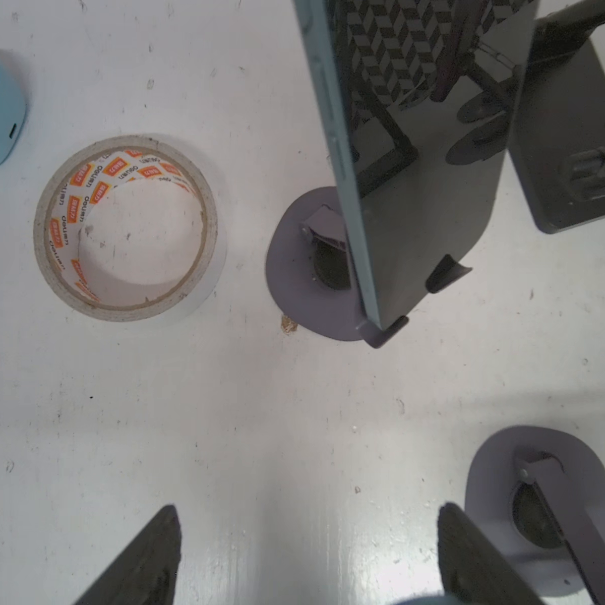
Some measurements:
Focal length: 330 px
### camera fixed. does the tape roll move left or right to get centred horizontally?
1: right
2: left
1

### Can you tell me if the tape roll is too wide for a gripper that opens to 20cm?
1: Yes
2: No
2

